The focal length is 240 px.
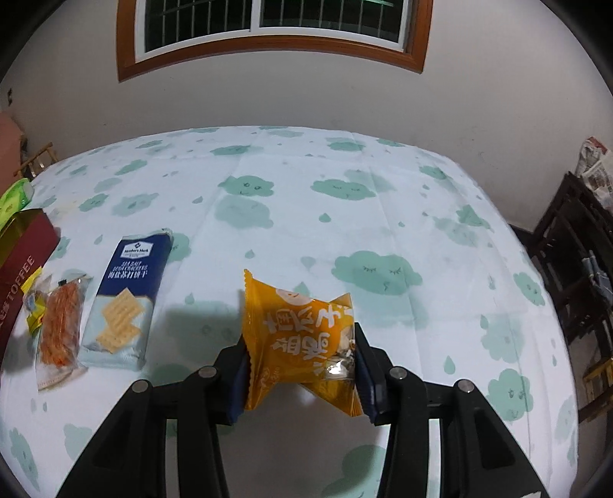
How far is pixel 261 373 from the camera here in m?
0.085

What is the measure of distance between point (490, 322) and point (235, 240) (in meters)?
0.228

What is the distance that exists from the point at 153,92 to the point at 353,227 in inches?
51.01

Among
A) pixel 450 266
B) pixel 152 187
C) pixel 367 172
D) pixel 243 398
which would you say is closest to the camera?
pixel 243 398

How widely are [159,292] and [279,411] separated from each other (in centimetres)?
11.6

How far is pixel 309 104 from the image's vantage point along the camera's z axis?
0.873 meters

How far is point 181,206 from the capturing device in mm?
218

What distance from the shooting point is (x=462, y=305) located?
0.520 feet

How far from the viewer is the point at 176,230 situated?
0.193 meters

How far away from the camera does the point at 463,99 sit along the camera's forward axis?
72.2 cm

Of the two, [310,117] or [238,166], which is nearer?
[238,166]

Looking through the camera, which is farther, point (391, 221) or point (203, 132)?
point (203, 132)

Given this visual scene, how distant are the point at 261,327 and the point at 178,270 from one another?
0.349ft

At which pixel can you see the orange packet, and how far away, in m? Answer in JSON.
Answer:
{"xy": [298, 341], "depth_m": 0.093}

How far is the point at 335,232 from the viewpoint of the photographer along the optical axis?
0.203 metres

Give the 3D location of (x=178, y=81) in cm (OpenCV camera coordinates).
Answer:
(-59.6, -88.3, 75.3)

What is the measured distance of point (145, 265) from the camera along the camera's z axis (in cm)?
14.4

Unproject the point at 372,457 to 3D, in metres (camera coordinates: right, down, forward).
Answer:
(0.037, 0.103, 0.090)
